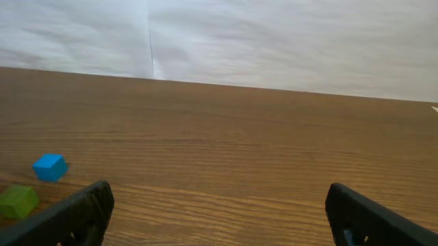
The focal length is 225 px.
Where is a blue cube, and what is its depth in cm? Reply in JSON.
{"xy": [50, 167], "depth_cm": 30.5}
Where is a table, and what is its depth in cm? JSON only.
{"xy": [239, 137], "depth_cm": 42.6}
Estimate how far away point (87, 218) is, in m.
0.082
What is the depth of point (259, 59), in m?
0.591
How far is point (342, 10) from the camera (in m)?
0.508
